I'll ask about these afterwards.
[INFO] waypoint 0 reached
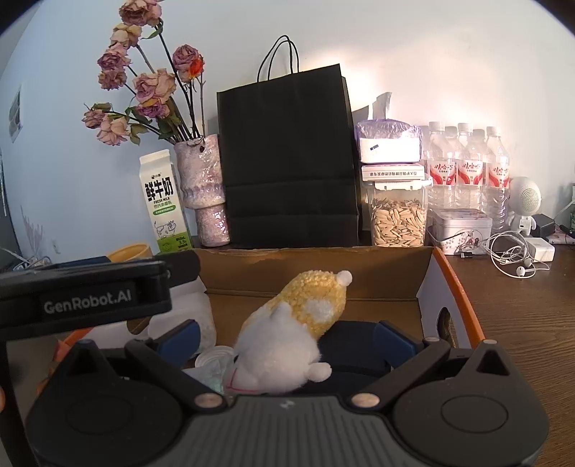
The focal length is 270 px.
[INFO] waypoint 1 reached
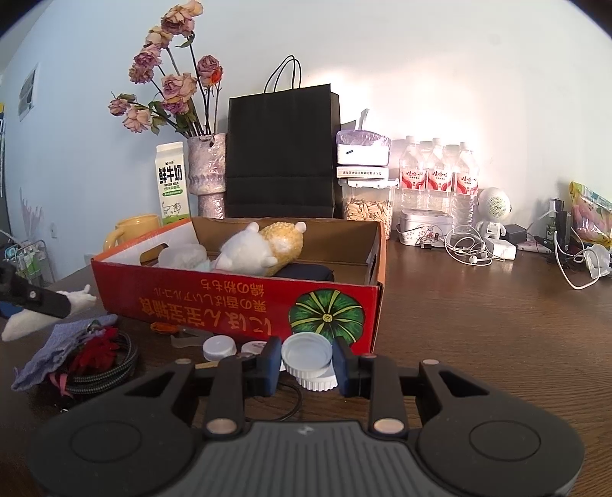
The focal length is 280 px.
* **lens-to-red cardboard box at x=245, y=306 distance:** 23.0 centimeters.
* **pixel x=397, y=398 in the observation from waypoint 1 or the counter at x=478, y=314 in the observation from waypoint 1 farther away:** The counter at x=478, y=314 in the observation from waypoint 1.
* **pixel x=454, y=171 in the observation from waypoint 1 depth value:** 54.2 centimeters.
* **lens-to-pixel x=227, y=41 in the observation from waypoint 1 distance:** 57.5 centimeters.
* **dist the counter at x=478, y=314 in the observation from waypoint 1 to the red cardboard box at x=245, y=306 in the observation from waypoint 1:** 25.8 centimeters.
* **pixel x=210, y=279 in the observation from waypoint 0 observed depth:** 37.2 centimeters.
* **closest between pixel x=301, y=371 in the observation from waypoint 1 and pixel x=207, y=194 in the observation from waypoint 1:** Pixel x=301, y=371 in the observation from waypoint 1.
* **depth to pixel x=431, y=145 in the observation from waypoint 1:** 55.2 centimeters.
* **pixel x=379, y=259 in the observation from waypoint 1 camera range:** 24.3 centimeters.
